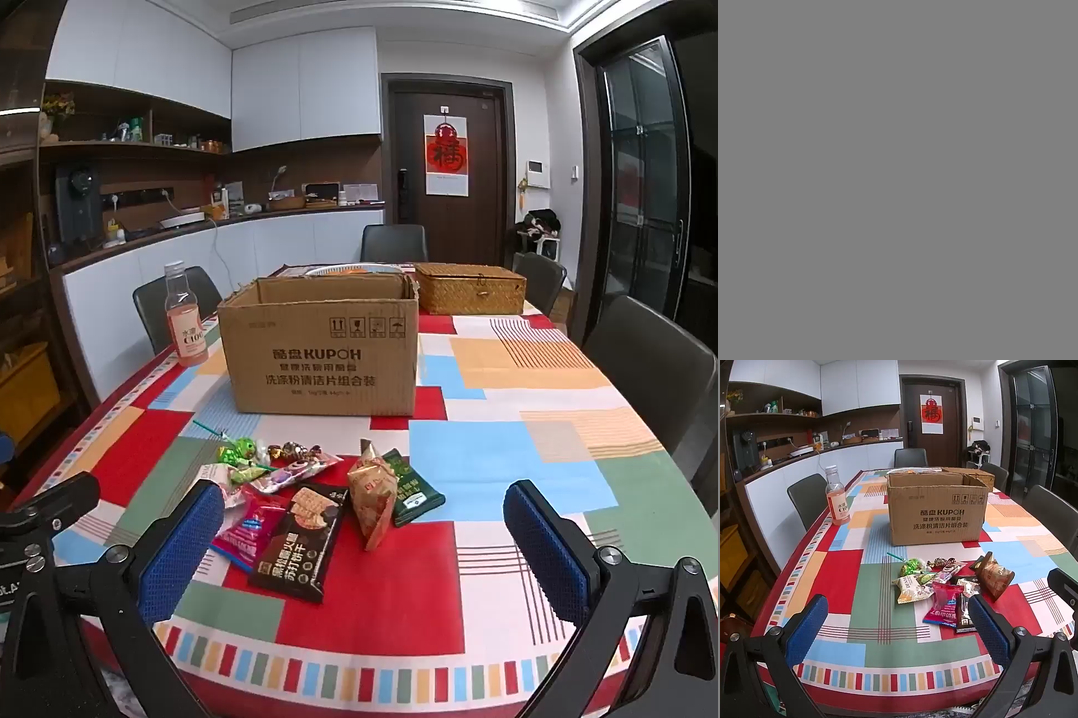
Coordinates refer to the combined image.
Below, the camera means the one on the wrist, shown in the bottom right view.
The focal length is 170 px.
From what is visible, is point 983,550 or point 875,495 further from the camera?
point 875,495

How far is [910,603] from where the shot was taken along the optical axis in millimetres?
280

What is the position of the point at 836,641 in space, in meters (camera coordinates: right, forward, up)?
(-0.100, 0.219, -0.161)

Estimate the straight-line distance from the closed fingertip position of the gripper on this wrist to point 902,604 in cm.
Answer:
16.7

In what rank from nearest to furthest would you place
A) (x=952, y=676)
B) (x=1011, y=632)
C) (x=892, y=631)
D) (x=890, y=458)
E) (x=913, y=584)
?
(x=1011, y=632) → (x=952, y=676) → (x=892, y=631) → (x=913, y=584) → (x=890, y=458)

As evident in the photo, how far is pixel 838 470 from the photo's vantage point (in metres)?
2.040

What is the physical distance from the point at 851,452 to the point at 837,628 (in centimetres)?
218.1

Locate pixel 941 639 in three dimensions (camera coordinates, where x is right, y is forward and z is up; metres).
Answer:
(0.064, 0.217, -0.150)

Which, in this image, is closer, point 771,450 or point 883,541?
point 883,541

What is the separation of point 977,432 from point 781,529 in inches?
107.54

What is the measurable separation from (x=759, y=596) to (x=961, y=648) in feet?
4.189

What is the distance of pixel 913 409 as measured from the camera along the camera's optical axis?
1985 mm

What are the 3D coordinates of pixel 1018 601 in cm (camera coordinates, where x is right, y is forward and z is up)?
(23.0, 25.2, -11.6)

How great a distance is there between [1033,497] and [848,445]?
208.6cm

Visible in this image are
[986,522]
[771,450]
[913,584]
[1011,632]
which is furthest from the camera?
[771,450]

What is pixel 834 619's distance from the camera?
253 mm

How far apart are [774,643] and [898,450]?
2030 mm

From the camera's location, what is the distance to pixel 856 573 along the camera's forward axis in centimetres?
34.8

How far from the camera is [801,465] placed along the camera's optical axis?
1177 millimetres

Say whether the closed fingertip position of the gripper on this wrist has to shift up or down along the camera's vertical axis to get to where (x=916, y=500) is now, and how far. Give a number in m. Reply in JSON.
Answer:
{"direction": "up", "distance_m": 0.121}

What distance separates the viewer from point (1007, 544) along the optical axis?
1.314 ft

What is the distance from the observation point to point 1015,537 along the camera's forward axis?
426 mm

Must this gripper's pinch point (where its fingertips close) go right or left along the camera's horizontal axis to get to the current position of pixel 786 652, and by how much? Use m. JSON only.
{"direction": "left", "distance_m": 0.049}

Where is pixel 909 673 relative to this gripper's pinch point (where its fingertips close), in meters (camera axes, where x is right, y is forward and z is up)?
(0.015, 0.048, -0.140)

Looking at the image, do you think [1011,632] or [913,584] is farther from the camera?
[913,584]

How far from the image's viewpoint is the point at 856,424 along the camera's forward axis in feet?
6.374

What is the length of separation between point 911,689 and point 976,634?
13.0cm
